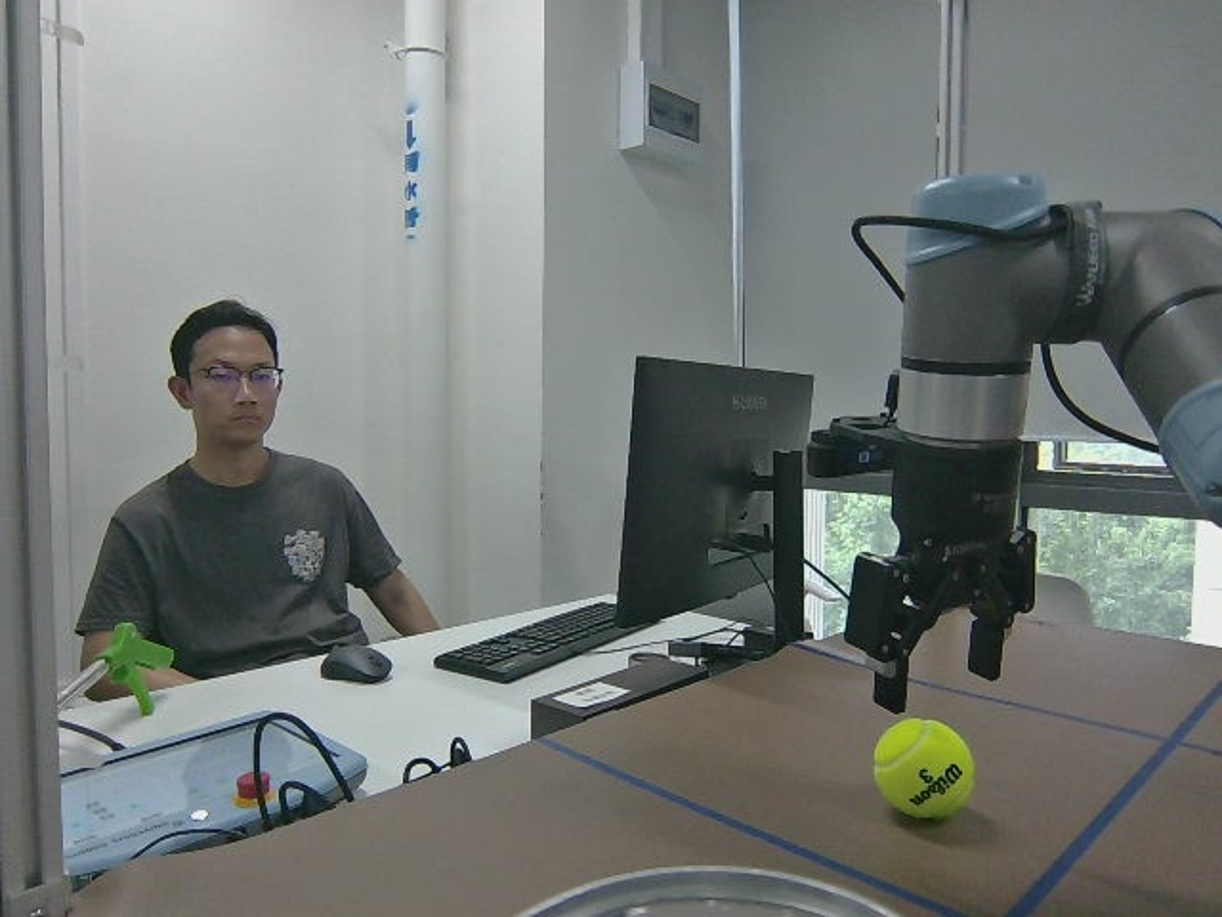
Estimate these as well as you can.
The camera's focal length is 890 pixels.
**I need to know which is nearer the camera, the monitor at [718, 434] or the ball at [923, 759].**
It's the ball.

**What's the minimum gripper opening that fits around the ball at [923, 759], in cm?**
That'd be about 6.7 cm.

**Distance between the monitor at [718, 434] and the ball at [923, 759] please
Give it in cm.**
I'd say 59.5 cm.

